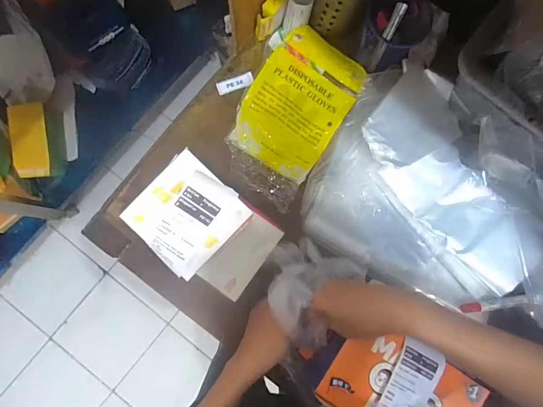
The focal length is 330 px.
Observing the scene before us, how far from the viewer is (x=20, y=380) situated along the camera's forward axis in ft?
4.140

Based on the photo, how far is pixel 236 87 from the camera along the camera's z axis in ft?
1.695

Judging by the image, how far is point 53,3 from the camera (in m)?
1.024

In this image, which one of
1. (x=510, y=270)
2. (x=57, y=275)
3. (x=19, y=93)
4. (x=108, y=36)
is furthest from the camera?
(x=57, y=275)

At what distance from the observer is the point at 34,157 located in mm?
1045

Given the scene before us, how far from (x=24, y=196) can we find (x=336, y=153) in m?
1.092

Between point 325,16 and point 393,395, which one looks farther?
point 325,16

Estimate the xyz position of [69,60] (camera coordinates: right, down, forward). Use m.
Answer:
(-0.665, -0.470, 1.096)

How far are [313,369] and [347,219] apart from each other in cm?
21.2

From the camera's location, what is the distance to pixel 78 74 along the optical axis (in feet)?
3.696

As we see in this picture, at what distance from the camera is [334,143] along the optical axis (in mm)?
512

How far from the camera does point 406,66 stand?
19.53 inches

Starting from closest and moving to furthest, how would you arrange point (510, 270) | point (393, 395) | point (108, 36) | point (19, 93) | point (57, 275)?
1. point (393, 395)
2. point (510, 270)
3. point (108, 36)
4. point (19, 93)
5. point (57, 275)

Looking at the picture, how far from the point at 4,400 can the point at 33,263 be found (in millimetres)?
523

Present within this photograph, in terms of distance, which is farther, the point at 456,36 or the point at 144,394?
the point at 144,394

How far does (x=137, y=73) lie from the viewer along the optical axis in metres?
1.157

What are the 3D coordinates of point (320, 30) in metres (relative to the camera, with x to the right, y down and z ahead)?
(0.076, -0.267, 0.510)

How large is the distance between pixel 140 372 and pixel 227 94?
116.2cm

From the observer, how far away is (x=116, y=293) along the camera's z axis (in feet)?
4.175

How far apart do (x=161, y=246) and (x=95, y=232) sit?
6.96 inches

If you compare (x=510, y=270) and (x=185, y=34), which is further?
(x=185, y=34)

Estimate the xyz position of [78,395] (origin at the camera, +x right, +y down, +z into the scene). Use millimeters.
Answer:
(-738, 735, 1274)

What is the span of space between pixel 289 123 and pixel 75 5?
0.985 m
